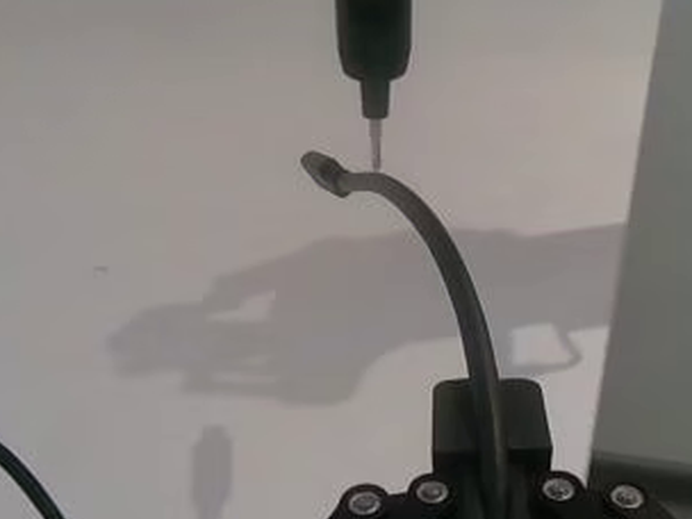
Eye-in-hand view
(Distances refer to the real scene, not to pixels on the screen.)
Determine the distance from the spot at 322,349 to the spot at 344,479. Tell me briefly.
It comes to 6.7 cm.

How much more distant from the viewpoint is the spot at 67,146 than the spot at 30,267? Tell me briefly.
8.3 cm.

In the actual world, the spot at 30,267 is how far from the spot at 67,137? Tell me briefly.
~11.7 cm

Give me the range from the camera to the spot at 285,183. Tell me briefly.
I'd estimate 46.9 cm.

